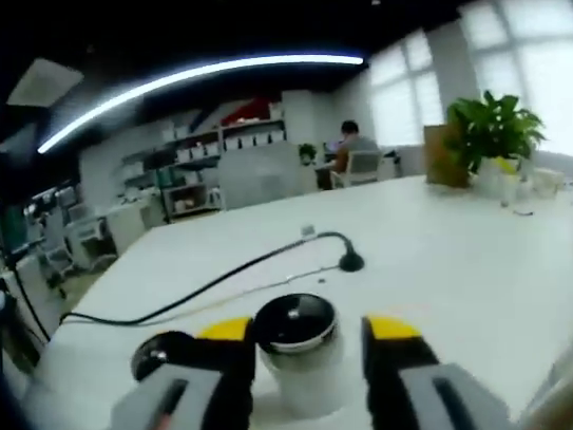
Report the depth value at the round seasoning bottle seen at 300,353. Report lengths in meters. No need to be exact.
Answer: Depth: 0.08 m.
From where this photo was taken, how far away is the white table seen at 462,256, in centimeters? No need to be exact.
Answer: The white table seen at 462,256 sits about 25 cm away.
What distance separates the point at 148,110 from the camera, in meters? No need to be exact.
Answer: It's 4.02 m away.
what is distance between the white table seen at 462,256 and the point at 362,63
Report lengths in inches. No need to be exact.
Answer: Somewhere around 183 in.
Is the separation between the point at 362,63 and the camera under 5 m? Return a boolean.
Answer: True
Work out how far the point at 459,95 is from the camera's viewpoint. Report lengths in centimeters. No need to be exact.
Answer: Estimated at 171 cm.
